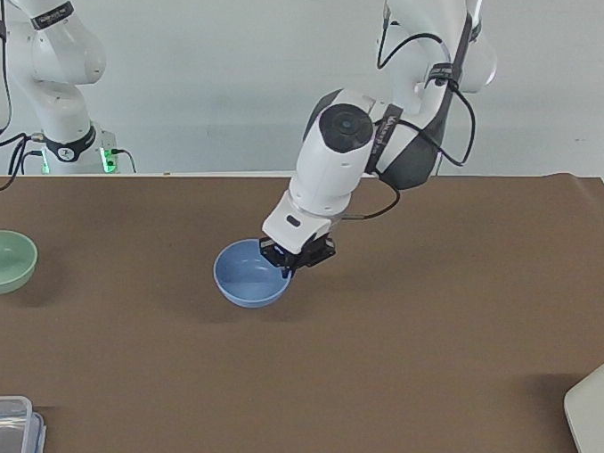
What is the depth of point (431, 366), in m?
0.977
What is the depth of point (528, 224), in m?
1.180
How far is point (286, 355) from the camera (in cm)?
98.8
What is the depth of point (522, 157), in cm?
207.1
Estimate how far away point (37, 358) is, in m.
0.974
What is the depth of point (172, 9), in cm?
155.8
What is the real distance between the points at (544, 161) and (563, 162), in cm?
7.7
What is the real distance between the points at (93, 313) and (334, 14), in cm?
115.4
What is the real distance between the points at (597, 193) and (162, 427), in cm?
109.4
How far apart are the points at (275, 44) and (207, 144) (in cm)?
43.6
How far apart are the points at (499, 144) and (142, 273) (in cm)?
156.5
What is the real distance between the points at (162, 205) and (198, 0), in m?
0.719
